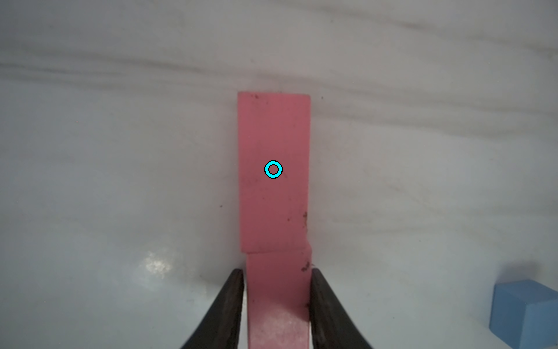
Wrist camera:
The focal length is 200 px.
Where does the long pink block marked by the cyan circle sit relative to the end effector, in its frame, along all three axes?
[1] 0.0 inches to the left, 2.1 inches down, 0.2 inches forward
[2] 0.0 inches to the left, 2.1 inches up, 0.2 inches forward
[2]
